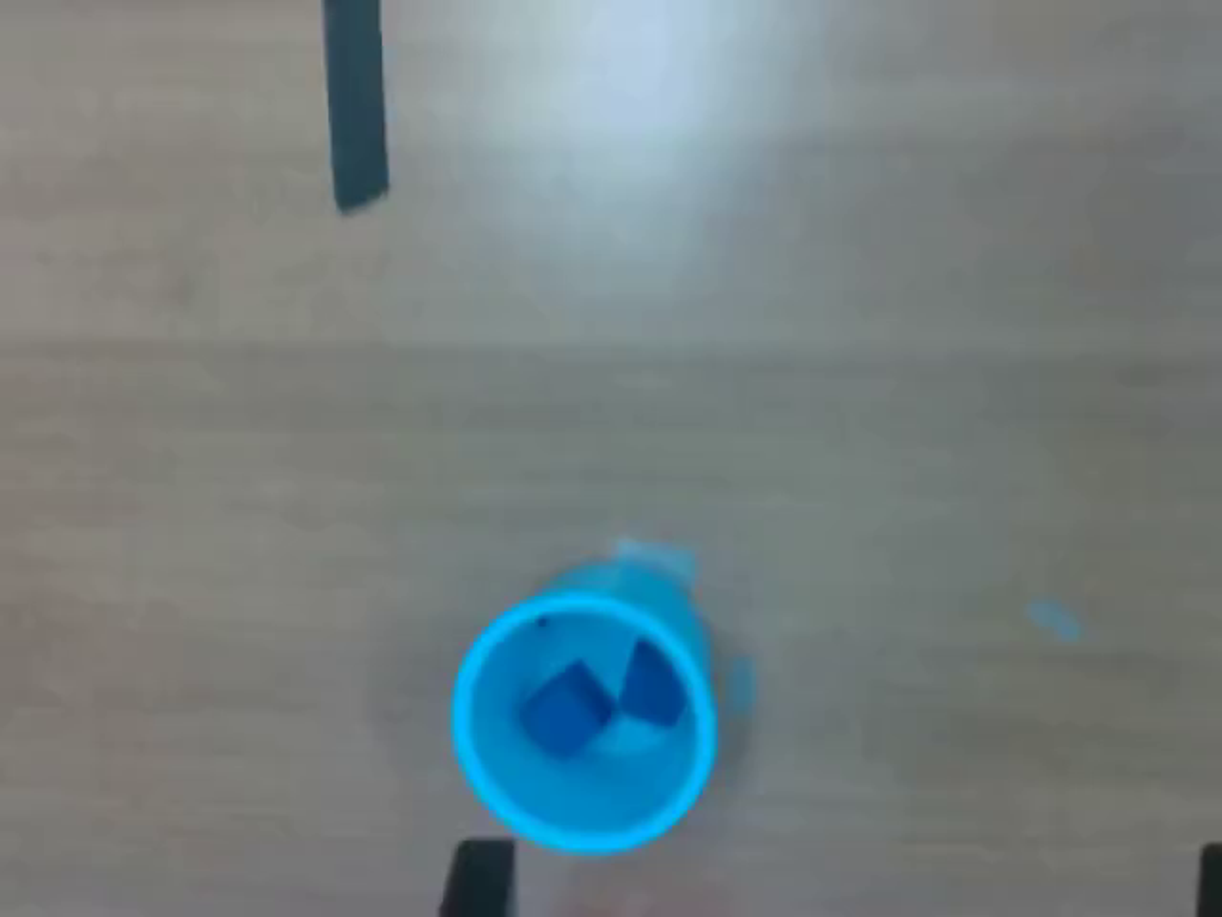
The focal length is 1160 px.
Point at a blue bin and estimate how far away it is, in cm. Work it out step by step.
Location: (600, 801)
Edges: (451, 724), (713, 695)
Size in the image = √((713 − 451)² + (724 − 695)²) = 264 px
Real size ≈ 9.9 cm
Depth = focal length × real size / size in the image = 1160 × 9.9 / 264 = 43.5 cm
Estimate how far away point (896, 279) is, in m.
0.447
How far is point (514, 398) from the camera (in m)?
0.482
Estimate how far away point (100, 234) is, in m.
0.497
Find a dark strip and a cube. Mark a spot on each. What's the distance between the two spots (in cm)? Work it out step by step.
Dark strip: pixel (354, 81), depth ≈ 46.6 cm
Cube: pixel (569, 707), depth ≈ 47.8 cm
Gap in the image plane ≈ 26.5 cm
Depth gap = 47.8 − 46.6 = 1.2 cm
Distance = √(gap in the image plane² + depth gap²) = √(26.5² + 1.2²) = 26.5 cm
